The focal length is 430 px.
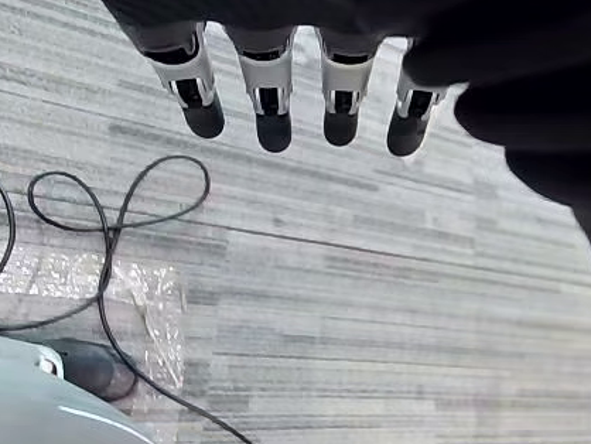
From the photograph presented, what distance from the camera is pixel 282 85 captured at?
0.165m

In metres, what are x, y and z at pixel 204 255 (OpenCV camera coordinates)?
(-0.132, 0.048, 0.667)

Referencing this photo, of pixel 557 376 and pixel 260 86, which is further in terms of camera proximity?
pixel 557 376

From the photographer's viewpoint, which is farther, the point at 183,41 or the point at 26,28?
the point at 26,28

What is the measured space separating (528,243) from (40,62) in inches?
35.27

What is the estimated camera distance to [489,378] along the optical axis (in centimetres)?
78.6

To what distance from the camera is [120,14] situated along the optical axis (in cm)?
9.5

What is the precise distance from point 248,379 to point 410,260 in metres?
0.333

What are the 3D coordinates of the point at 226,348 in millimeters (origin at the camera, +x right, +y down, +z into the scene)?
(-96, 184, 663)

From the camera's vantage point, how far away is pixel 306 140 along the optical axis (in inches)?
28.66

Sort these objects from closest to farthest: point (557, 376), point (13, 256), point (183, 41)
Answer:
point (183, 41) < point (13, 256) < point (557, 376)

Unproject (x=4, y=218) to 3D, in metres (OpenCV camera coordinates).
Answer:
(-0.361, -0.007, 0.604)

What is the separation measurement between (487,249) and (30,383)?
75.2cm

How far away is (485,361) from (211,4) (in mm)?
857

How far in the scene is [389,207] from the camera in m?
0.760

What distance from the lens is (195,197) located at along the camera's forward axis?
672 millimetres

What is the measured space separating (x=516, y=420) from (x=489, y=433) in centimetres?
6.8

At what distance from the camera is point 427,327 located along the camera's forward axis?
2.490ft

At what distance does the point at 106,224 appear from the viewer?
635 mm

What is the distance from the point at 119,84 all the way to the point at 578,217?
0.686 m

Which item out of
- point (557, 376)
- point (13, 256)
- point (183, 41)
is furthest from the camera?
point (557, 376)

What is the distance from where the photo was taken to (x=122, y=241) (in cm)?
64.0
